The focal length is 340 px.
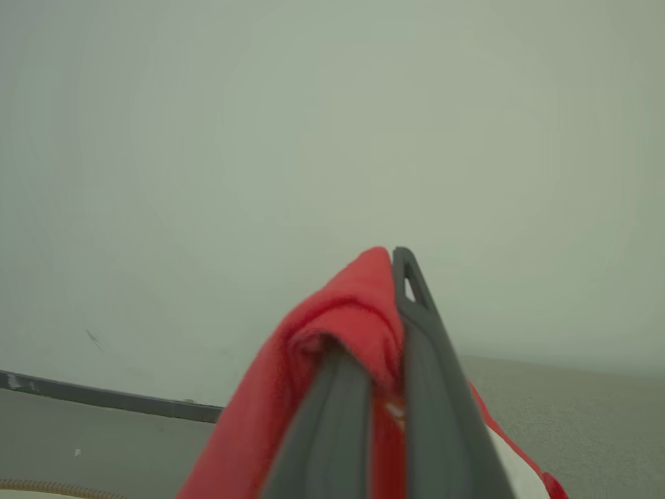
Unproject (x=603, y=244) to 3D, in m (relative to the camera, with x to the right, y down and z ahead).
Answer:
(0.420, -0.008, 0.486)

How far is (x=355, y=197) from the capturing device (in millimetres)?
528

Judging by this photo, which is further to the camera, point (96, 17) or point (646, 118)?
point (96, 17)

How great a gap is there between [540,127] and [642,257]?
0.888 ft

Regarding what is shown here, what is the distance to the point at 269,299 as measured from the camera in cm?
62.2

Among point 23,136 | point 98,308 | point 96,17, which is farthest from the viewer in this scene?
point 98,308

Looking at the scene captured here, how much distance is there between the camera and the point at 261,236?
22.82 inches

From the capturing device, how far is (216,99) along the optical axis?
0.510 metres

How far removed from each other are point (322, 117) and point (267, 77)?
0.301 feet

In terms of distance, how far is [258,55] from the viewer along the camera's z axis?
0.477 meters

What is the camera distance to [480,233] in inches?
20.25

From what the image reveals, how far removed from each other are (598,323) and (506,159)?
0.331 metres

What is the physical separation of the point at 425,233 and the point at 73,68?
1.886 ft

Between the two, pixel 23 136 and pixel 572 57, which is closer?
pixel 572 57

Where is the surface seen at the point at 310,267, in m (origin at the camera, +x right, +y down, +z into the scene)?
(-0.033, 0.029, 0.584)

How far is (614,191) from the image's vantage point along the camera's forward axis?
45.7 cm

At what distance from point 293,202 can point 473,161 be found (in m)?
0.277

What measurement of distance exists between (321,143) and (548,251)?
38.6cm

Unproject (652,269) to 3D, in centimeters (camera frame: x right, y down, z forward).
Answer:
(50.8, 3.2, 48.6)

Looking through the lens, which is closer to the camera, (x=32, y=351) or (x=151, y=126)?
(x=151, y=126)

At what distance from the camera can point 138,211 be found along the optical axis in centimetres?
59.9

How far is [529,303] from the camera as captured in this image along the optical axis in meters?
0.542

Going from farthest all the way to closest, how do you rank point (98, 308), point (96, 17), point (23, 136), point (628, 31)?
point (98, 308), point (23, 136), point (96, 17), point (628, 31)
